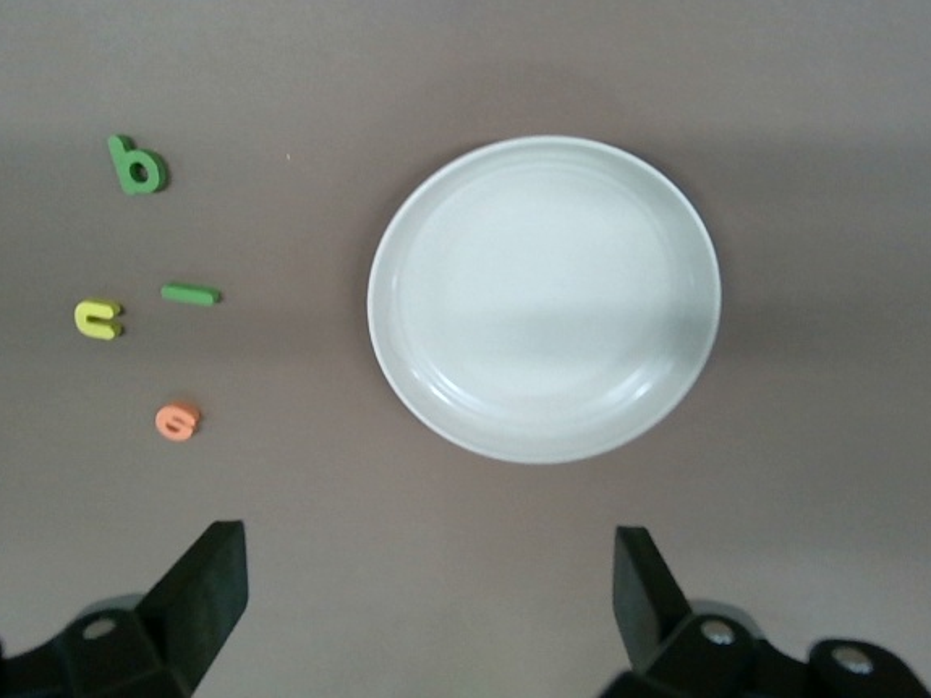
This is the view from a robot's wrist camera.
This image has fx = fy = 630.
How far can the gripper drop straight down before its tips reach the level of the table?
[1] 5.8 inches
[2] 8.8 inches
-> 2
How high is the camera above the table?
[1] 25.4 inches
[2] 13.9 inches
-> 2
